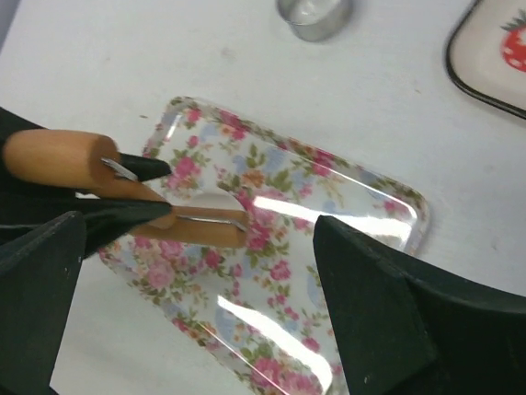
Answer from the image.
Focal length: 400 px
which direction does the floral tray seen at (237, 296) need to be dragged to reach the brown wooden roller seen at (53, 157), right or left?
A: right
B: left
B

Should the robot shift its gripper right or left to close the space between the gripper and the strawberry tray seen at (522, 50)?
A: left
B: right
B

The floral tray seen at (237, 296) is the target. Does the brown wooden roller need to go farther from the camera or closer to it to reach it? Select one.
A: farther
B: closer
A

Relative to where the strawberry tray seen at (522, 50) is, is the brown wooden roller farther from the lens or closer to it?
A: closer
B: farther
A

